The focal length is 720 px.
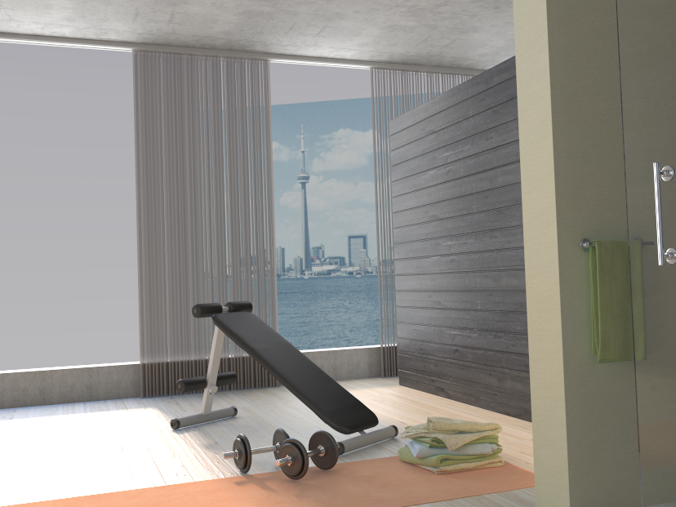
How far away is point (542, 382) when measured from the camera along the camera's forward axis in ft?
8.69

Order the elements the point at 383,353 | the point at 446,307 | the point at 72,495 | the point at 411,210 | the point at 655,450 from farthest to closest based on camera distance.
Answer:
1. the point at 383,353
2. the point at 411,210
3. the point at 446,307
4. the point at 72,495
5. the point at 655,450

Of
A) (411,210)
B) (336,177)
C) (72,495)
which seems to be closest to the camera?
(72,495)

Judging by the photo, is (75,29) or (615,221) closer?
(615,221)

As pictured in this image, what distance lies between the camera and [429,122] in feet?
17.3

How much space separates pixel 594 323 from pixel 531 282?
0.90 feet

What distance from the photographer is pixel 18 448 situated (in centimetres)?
394

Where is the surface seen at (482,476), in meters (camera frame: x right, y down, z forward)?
(0.61, 0.95, 3.09)

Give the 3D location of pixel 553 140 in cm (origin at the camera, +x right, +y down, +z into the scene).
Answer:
(76, -40, 257)

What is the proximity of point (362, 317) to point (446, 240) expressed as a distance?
30385 mm

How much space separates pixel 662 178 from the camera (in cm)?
213

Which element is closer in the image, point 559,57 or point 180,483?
point 559,57

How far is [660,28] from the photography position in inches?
84.0

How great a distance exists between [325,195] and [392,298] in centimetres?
2960

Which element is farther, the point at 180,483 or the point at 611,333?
the point at 180,483

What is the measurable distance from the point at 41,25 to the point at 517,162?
350 cm

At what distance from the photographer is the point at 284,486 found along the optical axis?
9.96ft

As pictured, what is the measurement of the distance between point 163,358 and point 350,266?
29876 mm

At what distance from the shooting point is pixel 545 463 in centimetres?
264

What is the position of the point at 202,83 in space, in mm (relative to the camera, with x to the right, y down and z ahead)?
(-1104, -1387, 5903)

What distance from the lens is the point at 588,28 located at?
2645 mm

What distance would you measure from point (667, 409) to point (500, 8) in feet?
12.4

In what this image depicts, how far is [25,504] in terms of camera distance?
2.89 meters
